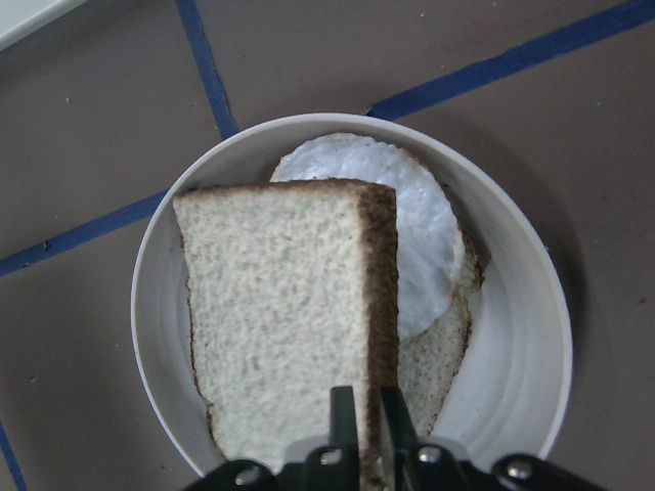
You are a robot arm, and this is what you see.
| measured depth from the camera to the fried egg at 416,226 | 19cm |
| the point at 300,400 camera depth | 18cm |
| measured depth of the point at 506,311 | 20cm |
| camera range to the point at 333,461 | 11cm |
